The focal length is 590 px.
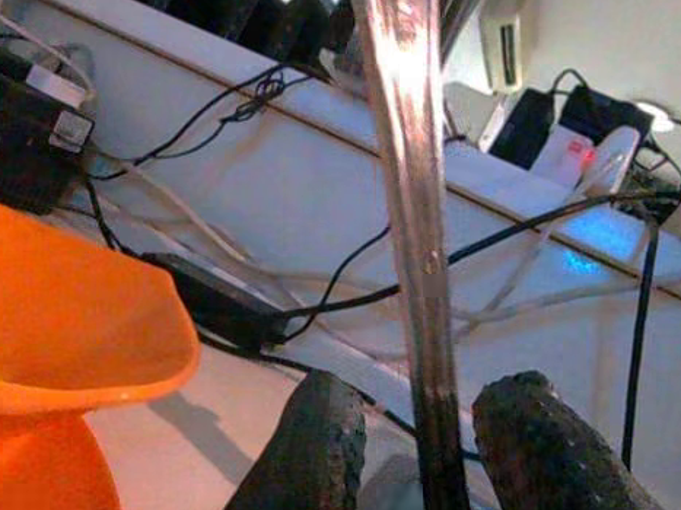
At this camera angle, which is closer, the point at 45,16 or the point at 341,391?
the point at 341,391

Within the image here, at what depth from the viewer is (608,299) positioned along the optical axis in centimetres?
44.9

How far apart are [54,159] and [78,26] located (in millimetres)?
187

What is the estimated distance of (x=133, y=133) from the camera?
2.001 feet

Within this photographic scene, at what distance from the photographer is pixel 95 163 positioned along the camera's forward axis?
2.003 feet

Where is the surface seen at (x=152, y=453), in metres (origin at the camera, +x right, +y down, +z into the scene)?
(-0.089, 0.095, 0.290)

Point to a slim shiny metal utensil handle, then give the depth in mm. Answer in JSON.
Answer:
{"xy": [400, 126], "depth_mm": 63}

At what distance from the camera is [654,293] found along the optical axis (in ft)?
1.446

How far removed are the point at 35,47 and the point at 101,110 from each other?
10.4 centimetres

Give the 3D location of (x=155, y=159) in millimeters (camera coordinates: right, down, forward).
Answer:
(-185, -95, 597)

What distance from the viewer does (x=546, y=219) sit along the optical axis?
429mm

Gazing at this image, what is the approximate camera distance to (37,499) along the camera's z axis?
21.6 cm

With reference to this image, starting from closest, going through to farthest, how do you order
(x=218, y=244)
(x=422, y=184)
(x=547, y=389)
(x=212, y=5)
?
(x=422, y=184) < (x=547, y=389) < (x=218, y=244) < (x=212, y=5)

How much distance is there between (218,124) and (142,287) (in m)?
0.308

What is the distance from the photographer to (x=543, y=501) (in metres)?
0.074

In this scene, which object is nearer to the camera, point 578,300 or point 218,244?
point 578,300

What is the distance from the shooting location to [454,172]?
489mm
